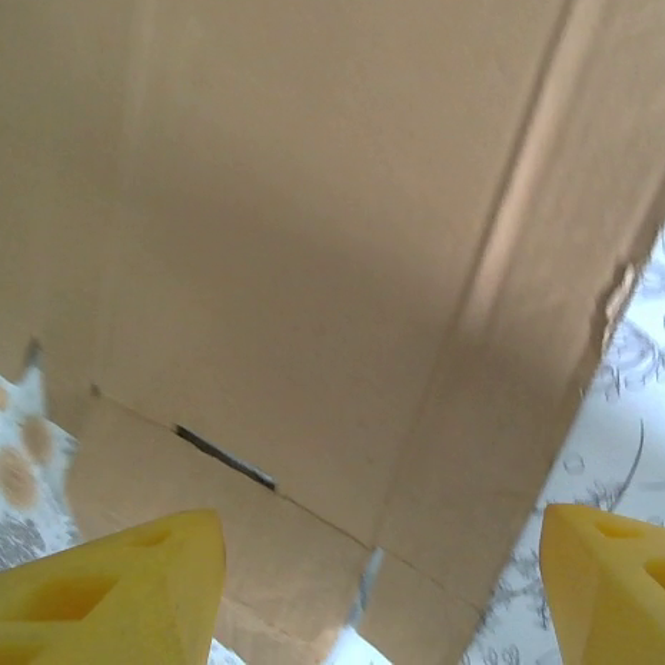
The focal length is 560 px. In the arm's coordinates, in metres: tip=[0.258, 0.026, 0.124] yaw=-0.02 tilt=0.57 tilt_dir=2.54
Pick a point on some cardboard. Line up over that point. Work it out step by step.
Cardboard: pixel (325, 222)
Going straight down, the gripper lands at: (534, 384)
Gap right in the image ≈ -0.078 m
Gap up in the image ≈ 0.057 m
Image right, in the arm's axes = (cos(yaw), sin(yaw)) = (cos(-0.02), sin(-0.02)) = (1.000, -0.020)
Image up, in the arm's axes = (-sin(yaw), cos(yaw)) = (0.020, 1.000)
Move = gap right × image right + gap up × image up = -0.078 × (1.000, -0.020) + 0.057 × (0.020, 1.000) = (-0.077, 0.059) m
Goal = tip + move = (0.258, 0.026) + (-0.077, 0.059) = (0.181, 0.085) m
Distance to move = √((-0.077)² + 0.059²) = 0.097 m
Already lined up (within 0.02 m)? 0.097 ≥ 0.02, so no
